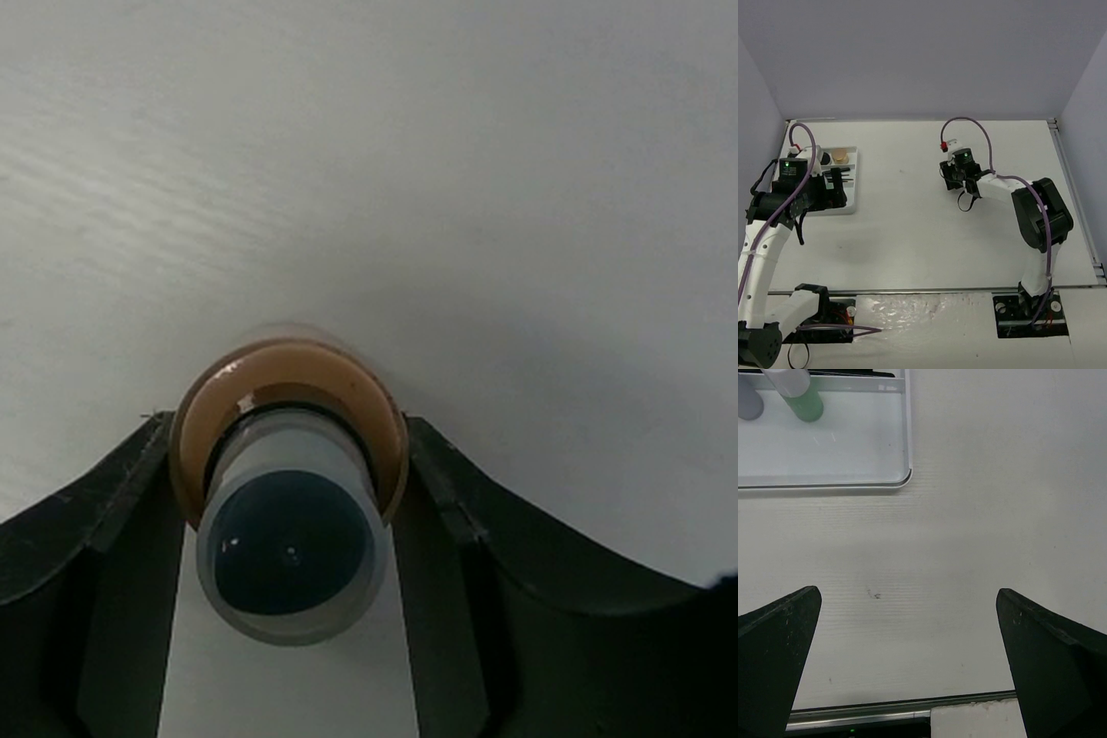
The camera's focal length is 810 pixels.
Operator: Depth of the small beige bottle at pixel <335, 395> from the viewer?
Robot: 11.8 centimetres
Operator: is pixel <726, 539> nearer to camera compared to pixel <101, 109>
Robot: no
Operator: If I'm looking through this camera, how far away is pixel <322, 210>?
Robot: 17.0 centimetres
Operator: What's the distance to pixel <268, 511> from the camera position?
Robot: 9.0 centimetres
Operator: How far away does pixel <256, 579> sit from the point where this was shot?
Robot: 9.0 centimetres
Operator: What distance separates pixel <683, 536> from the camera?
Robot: 18.8 centimetres
